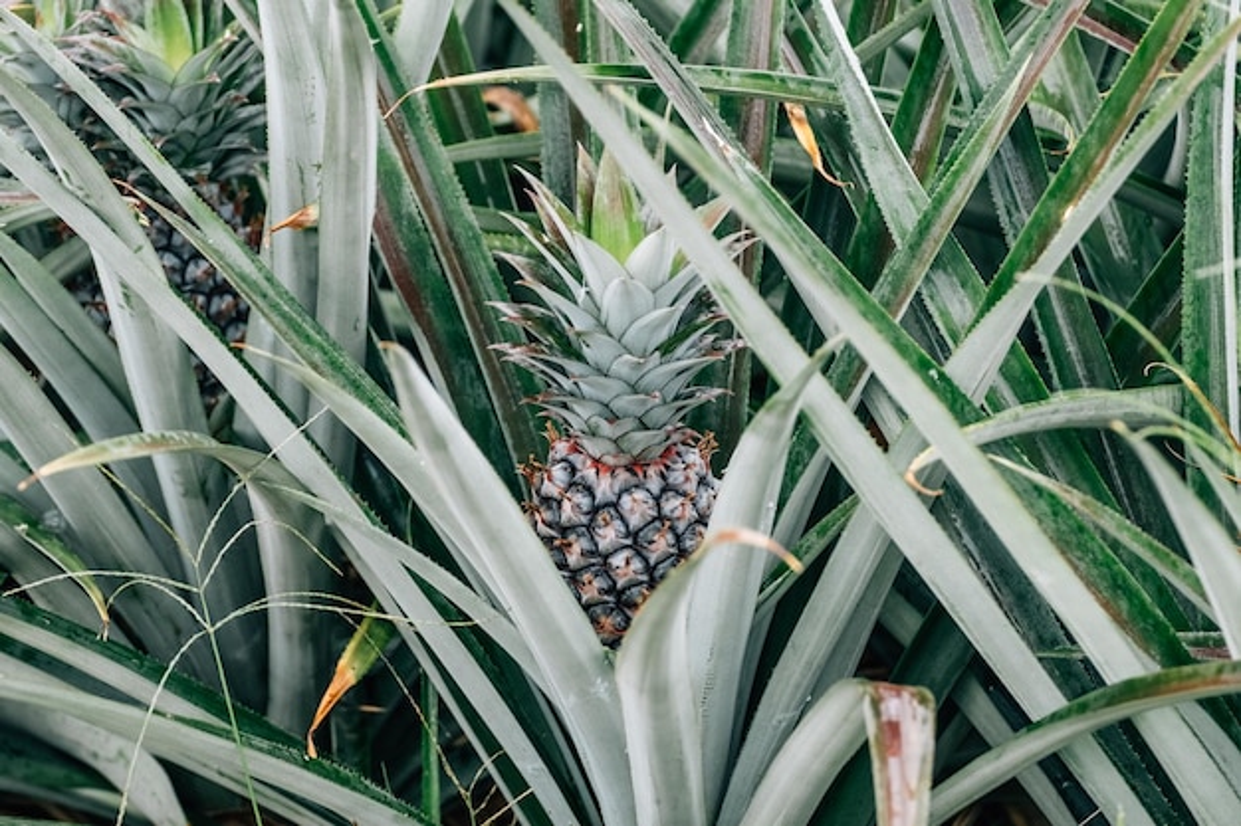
1. What distance separates the small pineapple in background near (615, 391) from the camera? [meters] Just the number.
0.993
2. how far the small pineapple in background near (615, 391) from the point at (587, 462)
[meters] Just the number.
0.061
3. i need the depth for the point at (290, 6)
[meters] Just the number.
1.058
4. Which one's nearer, the point at (532, 571) or the point at (80, 377)?
point at (532, 571)
5. What's the range from the camera to the point at (587, 462)? [meters] Just the number.
1.038
6. How far does the point at (80, 377) sit from the point at (290, 6)? [meters] Just the number.
0.261
